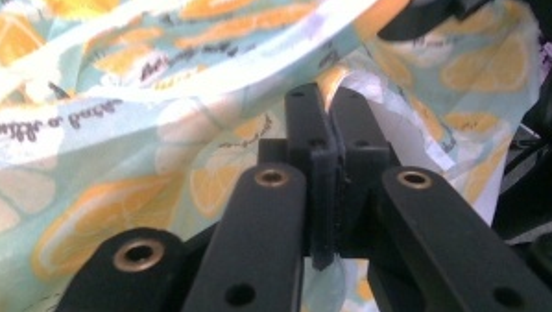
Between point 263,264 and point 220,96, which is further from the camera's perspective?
point 220,96

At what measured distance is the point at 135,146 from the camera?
12.7 cm

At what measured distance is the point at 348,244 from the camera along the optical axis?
0.277 feet

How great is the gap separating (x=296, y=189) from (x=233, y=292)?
2.4cm

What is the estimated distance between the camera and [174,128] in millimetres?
124

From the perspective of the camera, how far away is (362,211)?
8.2cm

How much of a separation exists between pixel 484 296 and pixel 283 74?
0.271 feet

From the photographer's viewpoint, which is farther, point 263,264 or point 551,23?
point 551,23

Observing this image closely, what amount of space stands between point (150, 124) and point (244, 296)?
0.282 ft

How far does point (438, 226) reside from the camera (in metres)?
0.061

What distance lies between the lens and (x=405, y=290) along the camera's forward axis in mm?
74

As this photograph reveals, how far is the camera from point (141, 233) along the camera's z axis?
0.207ft

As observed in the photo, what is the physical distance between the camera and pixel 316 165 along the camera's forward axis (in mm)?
77

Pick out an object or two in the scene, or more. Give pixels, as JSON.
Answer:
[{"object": "bag", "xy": [115, 120]}]

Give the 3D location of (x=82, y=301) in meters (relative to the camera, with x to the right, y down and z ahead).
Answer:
(-0.024, 0.018, 0.052)

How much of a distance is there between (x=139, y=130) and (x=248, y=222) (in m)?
0.076

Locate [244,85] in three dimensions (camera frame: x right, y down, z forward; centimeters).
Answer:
(-0.9, -2.0, 11.7)

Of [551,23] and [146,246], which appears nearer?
[146,246]
